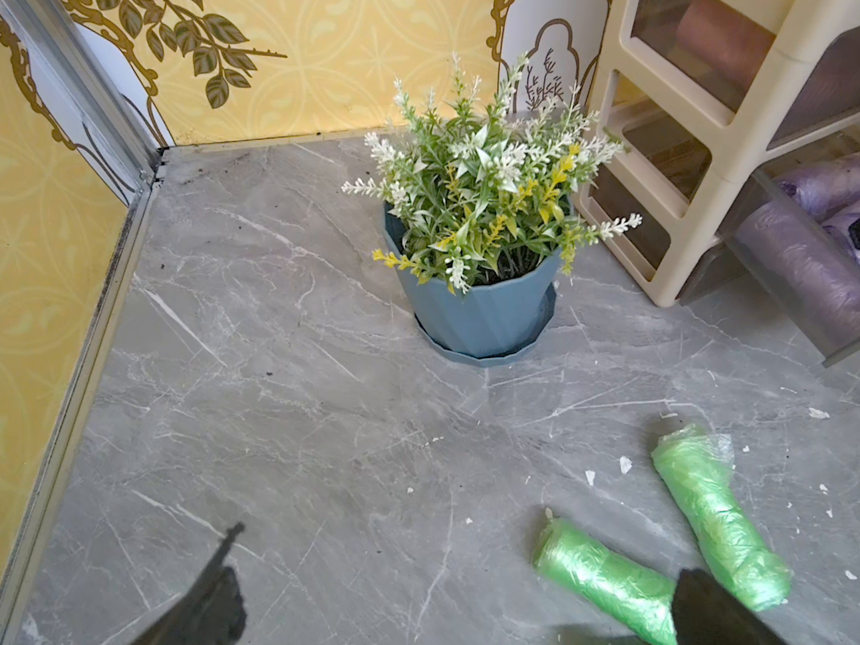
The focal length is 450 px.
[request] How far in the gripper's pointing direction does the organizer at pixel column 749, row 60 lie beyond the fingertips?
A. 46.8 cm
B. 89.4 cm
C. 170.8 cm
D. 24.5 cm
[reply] D. 24.5 cm
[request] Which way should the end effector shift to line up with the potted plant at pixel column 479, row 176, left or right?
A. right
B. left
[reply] A. right
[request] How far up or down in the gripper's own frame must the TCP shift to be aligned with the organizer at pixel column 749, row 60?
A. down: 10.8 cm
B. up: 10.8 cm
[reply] B. up: 10.8 cm
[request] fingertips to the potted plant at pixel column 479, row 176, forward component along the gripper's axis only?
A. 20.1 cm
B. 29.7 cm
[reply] A. 20.1 cm
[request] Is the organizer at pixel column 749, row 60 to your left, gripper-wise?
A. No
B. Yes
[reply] A. No
